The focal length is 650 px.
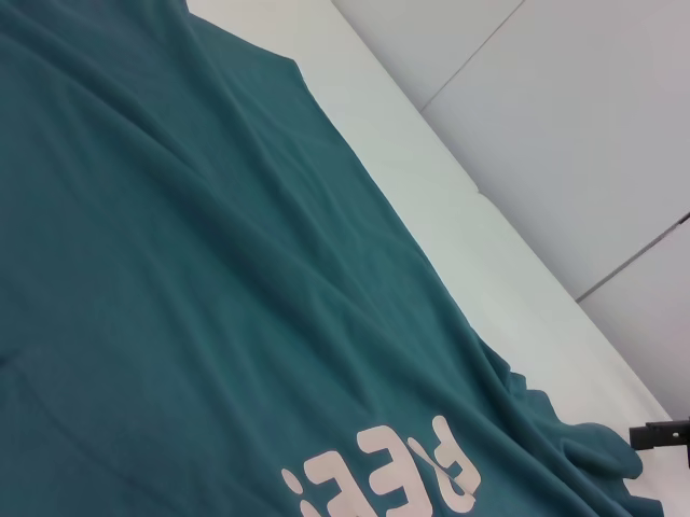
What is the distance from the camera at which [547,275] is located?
2.884ft

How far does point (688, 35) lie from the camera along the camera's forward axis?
836mm

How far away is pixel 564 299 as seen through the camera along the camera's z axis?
2.782ft

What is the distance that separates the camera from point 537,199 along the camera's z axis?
948 millimetres

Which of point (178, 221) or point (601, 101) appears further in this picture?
point (601, 101)

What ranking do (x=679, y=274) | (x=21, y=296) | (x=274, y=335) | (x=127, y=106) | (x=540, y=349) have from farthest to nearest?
(x=679, y=274)
(x=540, y=349)
(x=127, y=106)
(x=274, y=335)
(x=21, y=296)

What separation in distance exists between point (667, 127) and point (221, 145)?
0.63m

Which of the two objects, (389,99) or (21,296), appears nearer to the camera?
(21,296)

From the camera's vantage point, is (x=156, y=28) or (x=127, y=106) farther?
(x=156, y=28)

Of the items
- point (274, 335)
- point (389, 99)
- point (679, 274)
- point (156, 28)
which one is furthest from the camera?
point (389, 99)

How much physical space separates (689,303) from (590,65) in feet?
1.13

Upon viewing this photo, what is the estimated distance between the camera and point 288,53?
0.76 metres

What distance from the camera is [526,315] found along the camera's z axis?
0.70 m

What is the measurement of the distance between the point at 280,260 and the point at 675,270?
647mm

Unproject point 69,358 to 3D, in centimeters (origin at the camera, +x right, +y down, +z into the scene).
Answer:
(-10.4, 3.7, 25.6)

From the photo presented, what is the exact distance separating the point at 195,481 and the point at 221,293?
0.12 meters

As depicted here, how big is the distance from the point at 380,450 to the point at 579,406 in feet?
1.12

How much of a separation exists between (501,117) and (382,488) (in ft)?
2.50

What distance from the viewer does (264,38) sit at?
734 millimetres

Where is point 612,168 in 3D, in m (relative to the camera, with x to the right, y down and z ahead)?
(0.367, -0.127, 0.886)

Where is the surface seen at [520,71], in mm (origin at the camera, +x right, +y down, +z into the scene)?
(265, -280, 965)

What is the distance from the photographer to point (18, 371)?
23.6cm

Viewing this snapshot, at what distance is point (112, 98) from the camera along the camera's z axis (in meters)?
0.40
